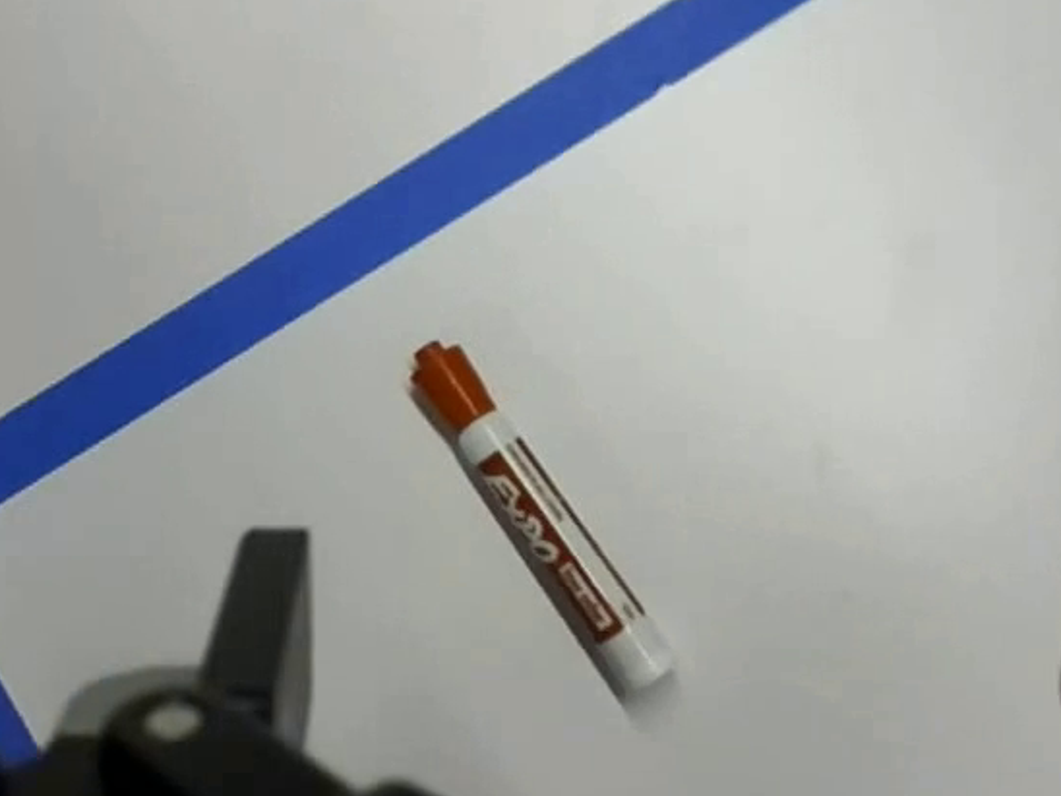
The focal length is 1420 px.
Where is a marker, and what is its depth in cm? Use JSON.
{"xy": [545, 531], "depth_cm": 42.8}
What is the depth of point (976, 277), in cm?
43.1
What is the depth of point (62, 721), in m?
0.445
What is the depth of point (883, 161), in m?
0.437
